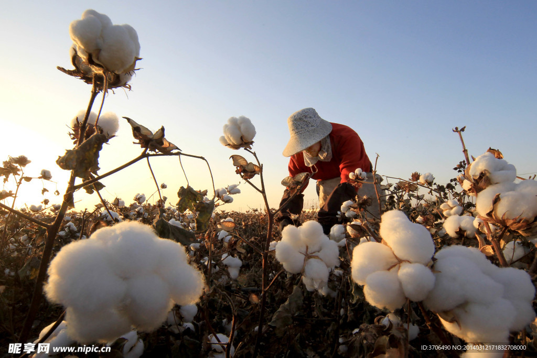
- Could you work out the distance between the white bucket hat located at (305, 130) and the red jacket located at (340, 157)? Tell me briefly.
- About 0.31 metres, straight-line.
- Please compute the straight-line distance between pixel (169, 264) and pixel (420, 252). Tell me briefly.
- Somewhere around 0.41 metres.
- Depth check: which is nearer the camera, the white bucket hat or pixel (420, 252)? Tell me briefly.
- Pixel (420, 252) is closest.
- distance from camera to pixel (299, 242)? Tell me briefly.
- Its depth is about 0.77 metres.
- Which lies at a shorter distance from the camera: the red jacket or pixel (169, 264)? Tell me briefly.
- Pixel (169, 264).
- Roughly how far is pixel (299, 242) from pixel (324, 148) in the actual scene? Tell me briefly.
- They're about 1.26 metres apart.
